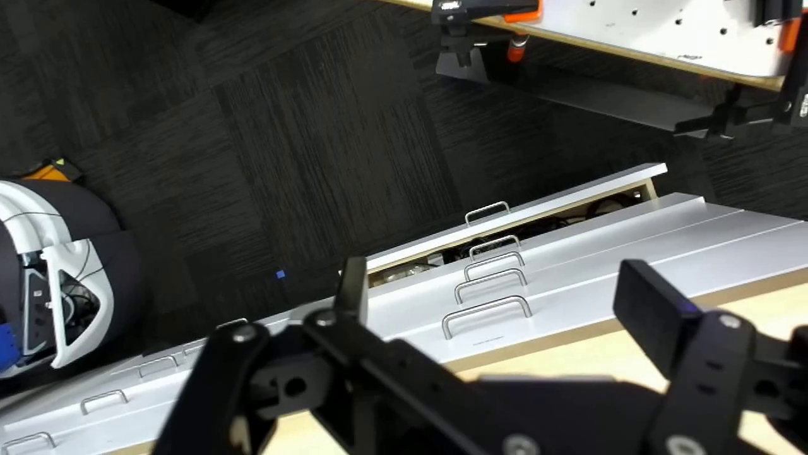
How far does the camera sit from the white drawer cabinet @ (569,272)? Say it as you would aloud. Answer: Sixty-seven centimetres.
